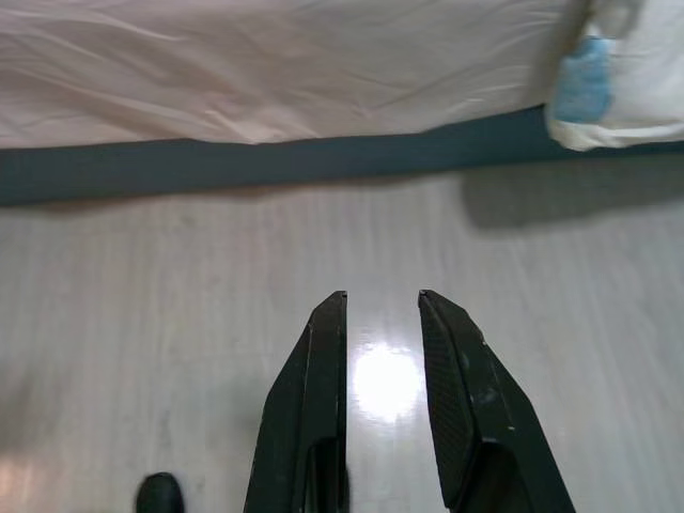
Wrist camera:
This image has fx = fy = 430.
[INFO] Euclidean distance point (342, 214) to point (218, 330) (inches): 11.4
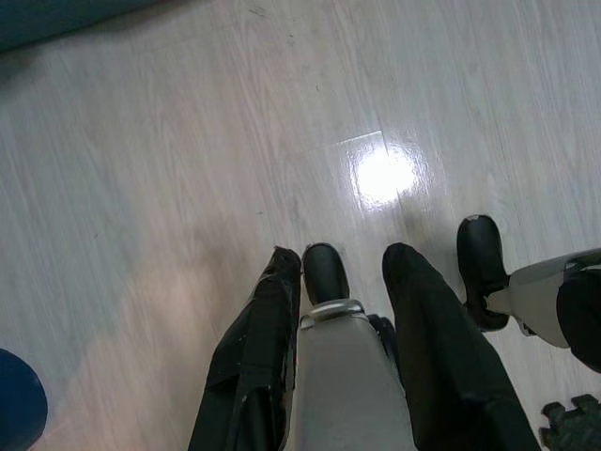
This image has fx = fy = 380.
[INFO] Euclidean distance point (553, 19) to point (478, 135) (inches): 8.6
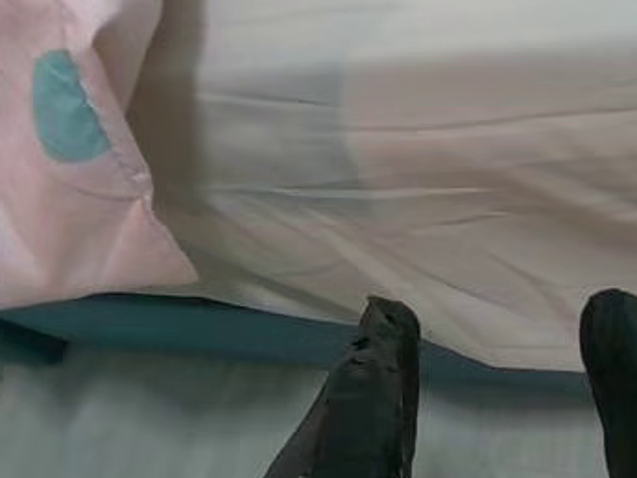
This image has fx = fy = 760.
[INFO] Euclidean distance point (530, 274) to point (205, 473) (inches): 19.5
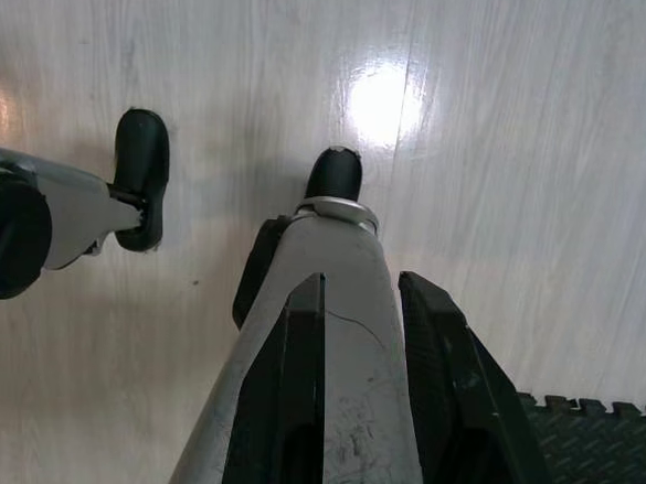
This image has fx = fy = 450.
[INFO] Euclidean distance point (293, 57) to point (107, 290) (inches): 16.9
